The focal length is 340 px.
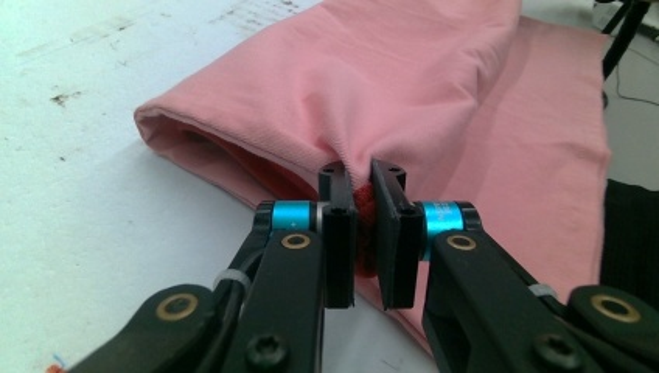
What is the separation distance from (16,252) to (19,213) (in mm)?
18

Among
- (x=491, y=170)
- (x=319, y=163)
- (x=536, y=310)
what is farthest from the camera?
(x=491, y=170)

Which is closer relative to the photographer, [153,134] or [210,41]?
[153,134]

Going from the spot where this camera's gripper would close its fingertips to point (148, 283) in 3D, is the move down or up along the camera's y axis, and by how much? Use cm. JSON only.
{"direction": "down", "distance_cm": 2.7}

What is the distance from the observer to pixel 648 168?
1.22 metres

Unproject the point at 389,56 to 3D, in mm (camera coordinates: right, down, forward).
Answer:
(39, -86, 223)

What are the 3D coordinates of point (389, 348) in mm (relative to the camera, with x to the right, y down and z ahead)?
(21, 58, 119)

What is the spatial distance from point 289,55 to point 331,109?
7.3 cm

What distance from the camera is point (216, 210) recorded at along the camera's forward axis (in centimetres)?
14.4

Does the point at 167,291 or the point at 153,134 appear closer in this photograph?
the point at 167,291

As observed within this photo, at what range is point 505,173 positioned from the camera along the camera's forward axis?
0.19 metres

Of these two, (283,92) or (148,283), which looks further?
(283,92)

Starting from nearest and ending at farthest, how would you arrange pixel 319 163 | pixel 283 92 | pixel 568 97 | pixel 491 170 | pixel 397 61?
pixel 319 163 → pixel 283 92 → pixel 491 170 → pixel 397 61 → pixel 568 97

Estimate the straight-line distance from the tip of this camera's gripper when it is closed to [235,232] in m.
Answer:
0.06

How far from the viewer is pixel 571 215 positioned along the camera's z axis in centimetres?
17.1

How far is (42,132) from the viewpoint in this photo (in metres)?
0.16

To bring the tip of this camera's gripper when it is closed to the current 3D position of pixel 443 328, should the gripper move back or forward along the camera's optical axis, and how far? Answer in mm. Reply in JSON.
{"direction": "back", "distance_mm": 38}

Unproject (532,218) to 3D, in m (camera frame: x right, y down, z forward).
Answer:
(0.102, 0.016, 0.168)

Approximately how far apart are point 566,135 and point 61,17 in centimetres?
33.5

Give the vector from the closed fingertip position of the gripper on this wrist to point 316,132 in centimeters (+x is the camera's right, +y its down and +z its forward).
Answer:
(-1.5, -2.8, 1.4)

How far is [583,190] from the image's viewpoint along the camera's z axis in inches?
7.22

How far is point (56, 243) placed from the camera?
12.5 centimetres

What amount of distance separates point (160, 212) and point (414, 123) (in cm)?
11.6

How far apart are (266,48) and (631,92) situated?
2.02 meters

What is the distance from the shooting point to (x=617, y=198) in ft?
0.94

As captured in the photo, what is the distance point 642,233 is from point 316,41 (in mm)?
278

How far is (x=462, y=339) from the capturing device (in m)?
0.07
